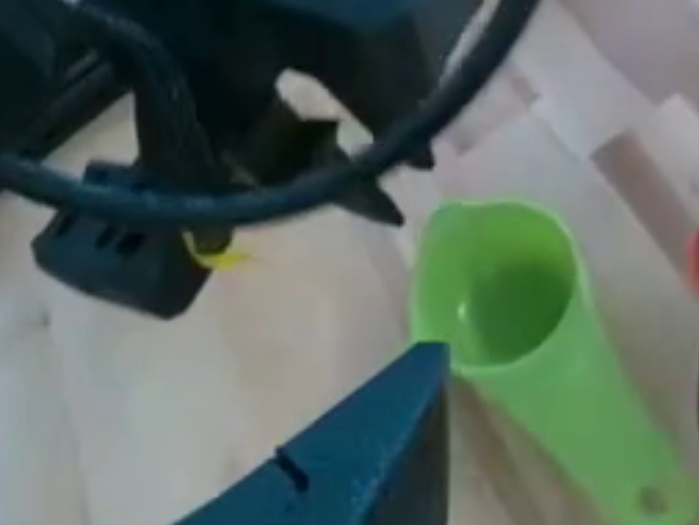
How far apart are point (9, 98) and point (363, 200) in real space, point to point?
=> 15.3 centimetres
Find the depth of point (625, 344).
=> 31.6 centimetres
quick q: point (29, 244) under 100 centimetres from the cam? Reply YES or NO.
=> YES
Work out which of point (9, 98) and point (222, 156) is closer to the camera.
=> point (9, 98)
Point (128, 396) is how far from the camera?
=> 43.6 centimetres
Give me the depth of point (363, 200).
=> 31.0 centimetres
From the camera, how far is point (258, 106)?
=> 25.4 centimetres
